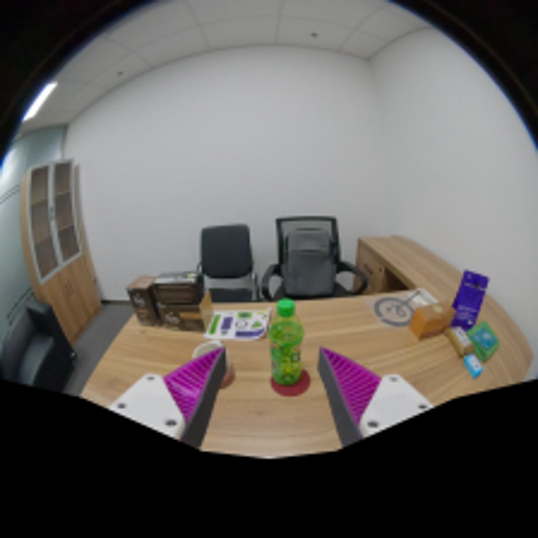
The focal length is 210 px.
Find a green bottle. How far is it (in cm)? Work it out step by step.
Location: (287, 351)
Edges: (270, 342), (301, 342)
Size in pixels = 301 - 270 = 31 px
True size ≈ 5.6 cm
Distance from the camera = focal length × true size / size in pixels = 210 × 5.6 / 31 = 37.9 cm
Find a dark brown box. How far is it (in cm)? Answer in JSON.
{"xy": [169, 299], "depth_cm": 54.1}
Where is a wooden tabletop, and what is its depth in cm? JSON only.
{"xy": [145, 356], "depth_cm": 47.1}
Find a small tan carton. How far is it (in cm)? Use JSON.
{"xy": [428, 315], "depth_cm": 44.3}
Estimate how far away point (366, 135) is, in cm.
141.5
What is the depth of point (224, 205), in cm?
165.4
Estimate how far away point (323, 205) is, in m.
1.672
